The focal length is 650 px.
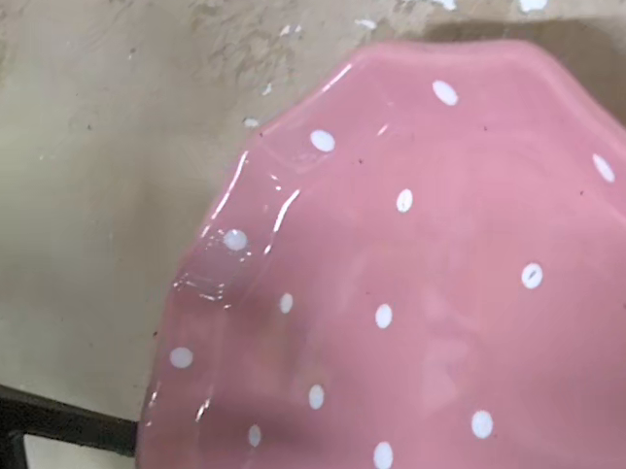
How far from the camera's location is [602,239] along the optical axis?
0.417 ft

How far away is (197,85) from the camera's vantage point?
293 mm

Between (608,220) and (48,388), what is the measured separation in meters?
0.301

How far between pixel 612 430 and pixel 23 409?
193 millimetres

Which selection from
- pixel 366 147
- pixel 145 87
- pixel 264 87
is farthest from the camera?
pixel 145 87

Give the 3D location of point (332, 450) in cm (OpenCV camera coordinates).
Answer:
(0.6, 5.5, 18.1)

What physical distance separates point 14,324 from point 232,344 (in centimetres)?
21.8

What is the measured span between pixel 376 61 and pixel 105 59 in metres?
0.221

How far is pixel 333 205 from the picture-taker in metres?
0.196

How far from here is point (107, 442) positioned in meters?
0.239

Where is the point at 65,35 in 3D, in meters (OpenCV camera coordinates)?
(-0.116, -0.091, 0.404)

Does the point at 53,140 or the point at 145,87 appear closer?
the point at 145,87

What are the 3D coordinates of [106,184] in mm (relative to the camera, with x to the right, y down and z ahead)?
(-86, -18, 343)

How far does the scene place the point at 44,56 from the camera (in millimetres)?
423

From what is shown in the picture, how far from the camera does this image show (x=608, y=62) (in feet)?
0.482

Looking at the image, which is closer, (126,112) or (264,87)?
(264,87)

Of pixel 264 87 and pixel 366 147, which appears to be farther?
pixel 264 87

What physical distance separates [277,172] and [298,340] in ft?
0.152

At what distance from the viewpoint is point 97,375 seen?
0.320 m

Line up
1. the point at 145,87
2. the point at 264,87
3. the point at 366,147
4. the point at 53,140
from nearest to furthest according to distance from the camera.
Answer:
the point at 366,147 < the point at 264,87 < the point at 145,87 < the point at 53,140

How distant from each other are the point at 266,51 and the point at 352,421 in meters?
0.137

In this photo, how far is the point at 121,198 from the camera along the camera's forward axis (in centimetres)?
32.8

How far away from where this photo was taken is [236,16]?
279mm
